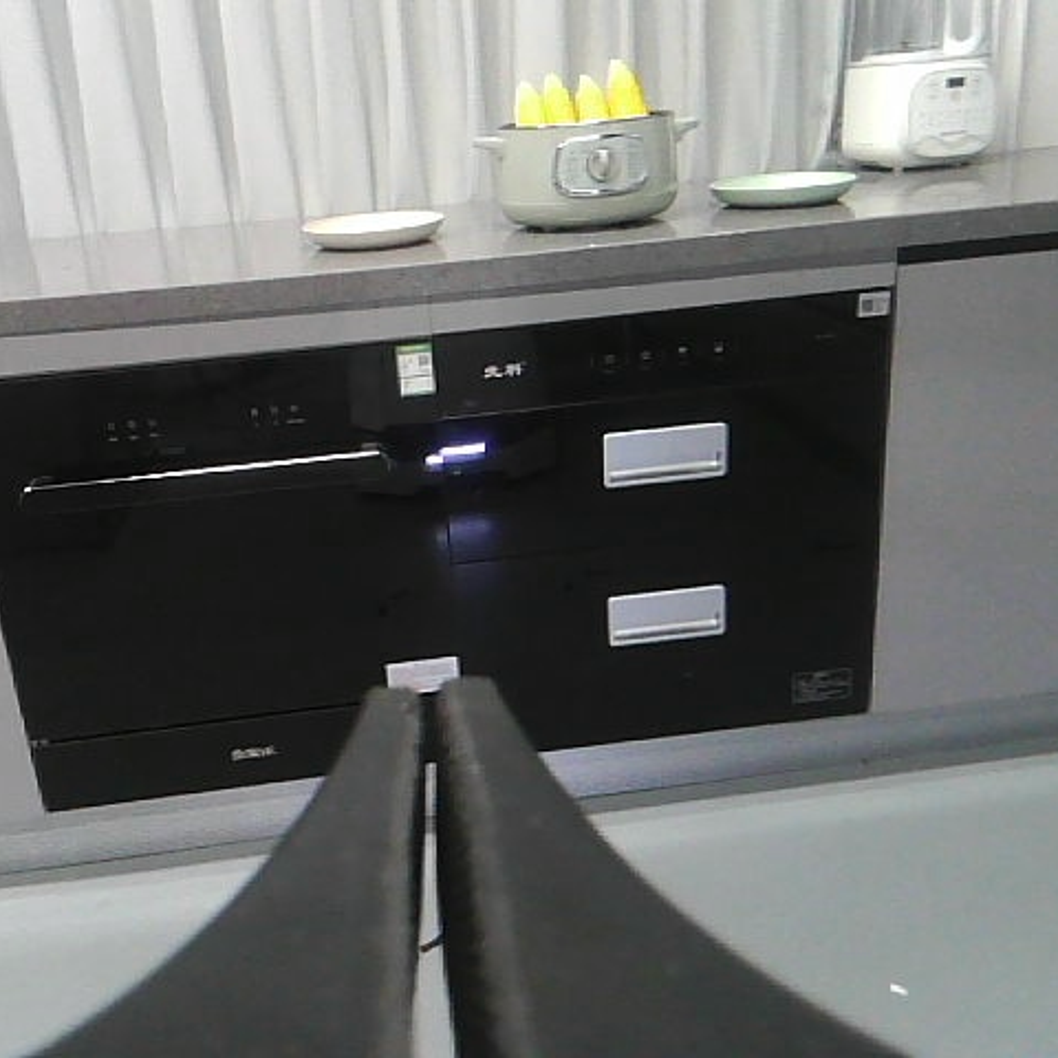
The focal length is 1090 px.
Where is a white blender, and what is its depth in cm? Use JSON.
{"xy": [918, 89], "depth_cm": 170.4}
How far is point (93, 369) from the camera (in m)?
1.317
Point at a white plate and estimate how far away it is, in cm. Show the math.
Pixel: (397, 225)
Edges: (305, 235), (439, 226)
Size in pixels = sqrt((439 - 305)**2 + (235 - 226)**2) = 134 px
Actual size ~ 17.7 cm
Depth = focal length * actual size / size in pixels = 1090 * 17.7 / 134 = 144.0 cm
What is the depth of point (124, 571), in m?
1.411
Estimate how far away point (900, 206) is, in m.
1.411
